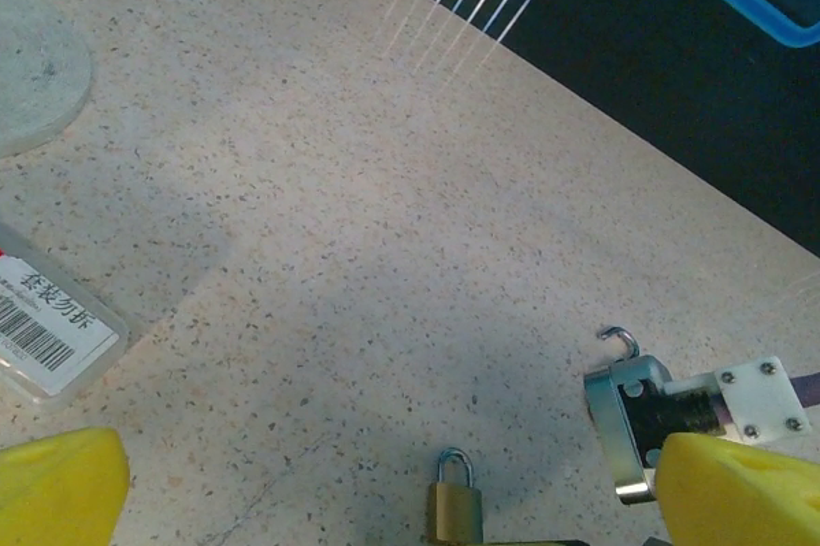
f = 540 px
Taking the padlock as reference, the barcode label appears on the left side in the photo.
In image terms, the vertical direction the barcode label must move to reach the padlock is down.
